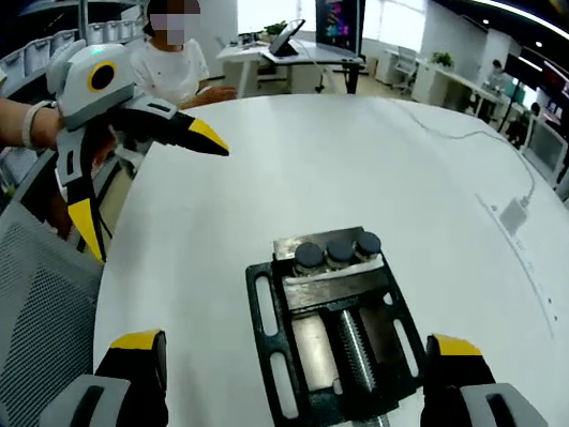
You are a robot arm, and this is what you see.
Checking: how far is the point at (149,347) from my camera right now in centimeters?
Answer:
about 6.8 cm
The point at (403,204) to the point at (149,347), how far in centimeters?
Answer:
about 30.3 cm
what is distance between the point at (205,248) and the point at (255,272)
In centimeters, please.
Answer:
about 6.5 cm
From this vantage point, how far off is the point at (311,101) in centimeters?
Answer:
about 53.5 cm
